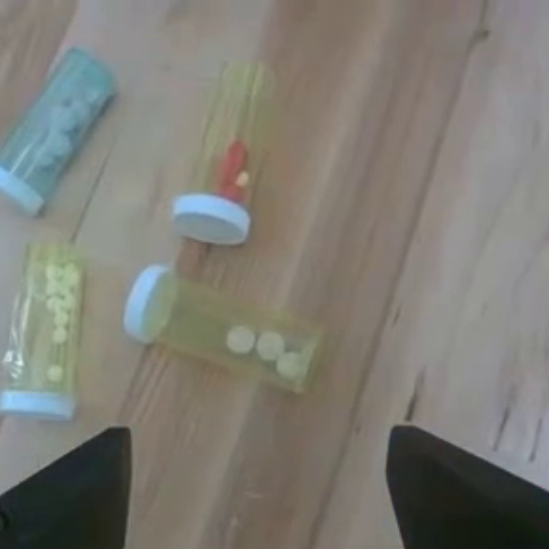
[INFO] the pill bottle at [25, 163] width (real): 1 inch
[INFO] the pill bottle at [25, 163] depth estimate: 9 inches
